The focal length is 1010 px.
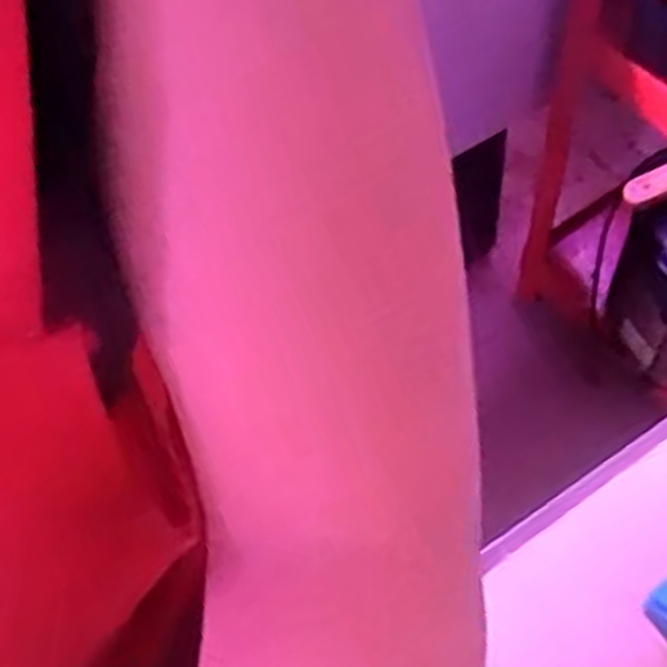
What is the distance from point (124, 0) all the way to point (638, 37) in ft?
3.113

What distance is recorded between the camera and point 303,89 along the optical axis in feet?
0.664

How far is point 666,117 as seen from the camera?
996 millimetres

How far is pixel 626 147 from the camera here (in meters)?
1.565

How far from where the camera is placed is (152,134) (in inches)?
8.17

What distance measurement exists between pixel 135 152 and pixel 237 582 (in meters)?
0.115

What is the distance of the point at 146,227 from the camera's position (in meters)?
0.220

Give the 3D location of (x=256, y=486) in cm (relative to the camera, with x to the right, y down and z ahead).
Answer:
(-1.8, 3.5, 23.9)

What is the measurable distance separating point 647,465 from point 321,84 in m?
0.835

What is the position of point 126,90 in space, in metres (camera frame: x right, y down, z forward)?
(-0.041, -0.049, 0.206)

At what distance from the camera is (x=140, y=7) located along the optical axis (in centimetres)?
19.6

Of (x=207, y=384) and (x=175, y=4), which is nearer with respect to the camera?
(x=175, y=4)

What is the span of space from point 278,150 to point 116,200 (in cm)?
3.9

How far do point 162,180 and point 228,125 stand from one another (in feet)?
0.063

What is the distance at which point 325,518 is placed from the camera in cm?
23.6

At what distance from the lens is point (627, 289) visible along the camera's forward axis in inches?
48.29

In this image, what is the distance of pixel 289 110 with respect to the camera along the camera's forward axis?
0.203 m

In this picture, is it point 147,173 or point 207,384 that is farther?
point 207,384

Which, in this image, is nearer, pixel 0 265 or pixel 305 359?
pixel 0 265

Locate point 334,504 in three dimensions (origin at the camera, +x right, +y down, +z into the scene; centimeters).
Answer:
(0.0, 3.9, 23.4)

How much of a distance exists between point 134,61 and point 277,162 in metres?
0.034
